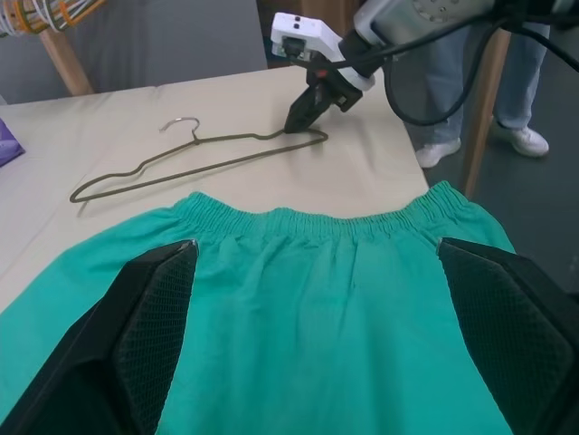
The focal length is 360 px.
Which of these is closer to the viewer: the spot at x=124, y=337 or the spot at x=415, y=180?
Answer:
spot at x=124, y=337
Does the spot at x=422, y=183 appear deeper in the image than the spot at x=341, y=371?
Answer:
Yes.
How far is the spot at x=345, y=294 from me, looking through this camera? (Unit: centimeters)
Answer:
22.4
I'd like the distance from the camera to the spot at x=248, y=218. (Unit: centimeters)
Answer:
28.9
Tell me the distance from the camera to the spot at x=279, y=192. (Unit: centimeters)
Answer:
33.3
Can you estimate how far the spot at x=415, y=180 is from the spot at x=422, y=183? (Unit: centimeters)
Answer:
0.7
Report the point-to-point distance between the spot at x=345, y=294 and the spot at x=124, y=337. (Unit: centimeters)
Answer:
17.6
